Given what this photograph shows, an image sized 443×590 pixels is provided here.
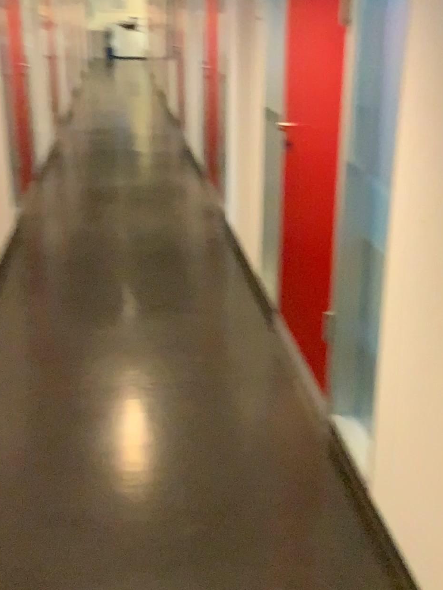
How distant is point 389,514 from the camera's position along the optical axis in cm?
231

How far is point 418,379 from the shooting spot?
2027 millimetres

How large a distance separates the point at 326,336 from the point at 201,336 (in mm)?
973

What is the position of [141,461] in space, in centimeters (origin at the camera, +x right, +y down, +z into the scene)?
(-29, 60, 275)

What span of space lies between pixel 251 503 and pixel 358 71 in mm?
1476

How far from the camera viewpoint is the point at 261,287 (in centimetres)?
434

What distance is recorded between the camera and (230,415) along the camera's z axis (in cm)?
306

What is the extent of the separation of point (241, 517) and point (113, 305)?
1.93 metres

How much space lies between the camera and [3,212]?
498 centimetres

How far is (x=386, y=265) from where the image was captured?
2206 mm

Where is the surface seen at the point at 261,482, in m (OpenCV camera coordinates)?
(0.14, 0.65, 2.63)

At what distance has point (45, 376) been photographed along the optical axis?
335 centimetres

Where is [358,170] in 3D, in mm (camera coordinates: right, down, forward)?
(470, -429, 2542)

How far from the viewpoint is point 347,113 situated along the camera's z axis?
2504mm

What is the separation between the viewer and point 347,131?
2.53 meters
